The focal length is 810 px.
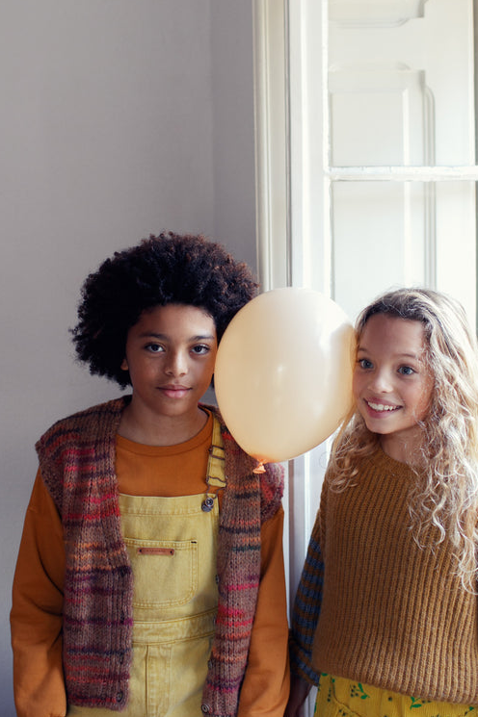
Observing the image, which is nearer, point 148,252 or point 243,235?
point 148,252

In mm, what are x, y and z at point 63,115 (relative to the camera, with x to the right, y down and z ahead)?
(-385, -532, 1746)

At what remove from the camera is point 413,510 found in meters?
1.23

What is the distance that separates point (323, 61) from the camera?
143cm

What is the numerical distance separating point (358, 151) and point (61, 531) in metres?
0.84

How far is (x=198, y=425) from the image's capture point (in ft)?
4.43

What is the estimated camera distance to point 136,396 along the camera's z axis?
52.7 inches

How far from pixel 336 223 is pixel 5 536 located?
1002 millimetres

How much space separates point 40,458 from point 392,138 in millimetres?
844

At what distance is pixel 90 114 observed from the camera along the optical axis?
1760 millimetres

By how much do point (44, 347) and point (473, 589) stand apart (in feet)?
3.38

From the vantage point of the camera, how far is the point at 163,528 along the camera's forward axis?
1281mm

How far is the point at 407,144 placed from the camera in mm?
1484

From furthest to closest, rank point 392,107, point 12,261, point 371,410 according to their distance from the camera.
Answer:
point 12,261
point 392,107
point 371,410

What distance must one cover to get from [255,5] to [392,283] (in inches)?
22.6

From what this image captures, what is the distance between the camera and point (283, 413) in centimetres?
113

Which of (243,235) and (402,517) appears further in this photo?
(243,235)

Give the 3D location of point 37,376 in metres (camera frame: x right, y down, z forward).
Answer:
(-0.45, 0.04, 1.79)

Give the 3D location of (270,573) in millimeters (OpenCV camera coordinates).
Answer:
(51, 350, 1352)

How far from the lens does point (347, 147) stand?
58.0 inches

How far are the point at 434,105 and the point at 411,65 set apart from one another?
0.28 ft

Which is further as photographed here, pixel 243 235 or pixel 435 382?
pixel 243 235

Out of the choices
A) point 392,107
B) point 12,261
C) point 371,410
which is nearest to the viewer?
point 371,410
